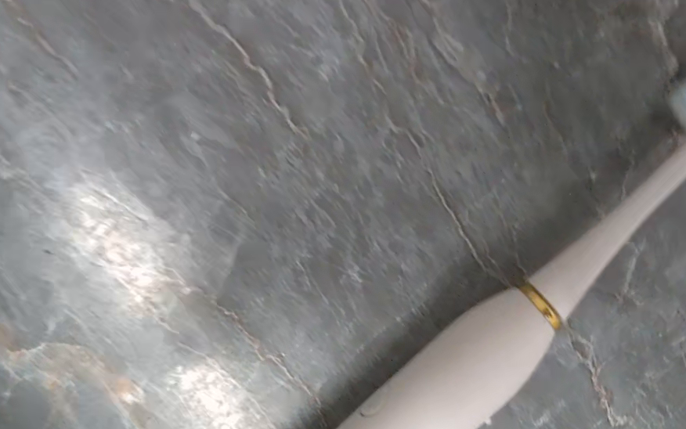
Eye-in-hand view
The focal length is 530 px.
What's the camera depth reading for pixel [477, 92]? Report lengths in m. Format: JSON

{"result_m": 0.133}

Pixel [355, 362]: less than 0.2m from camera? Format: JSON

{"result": true}

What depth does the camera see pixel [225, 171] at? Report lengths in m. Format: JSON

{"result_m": 0.132}

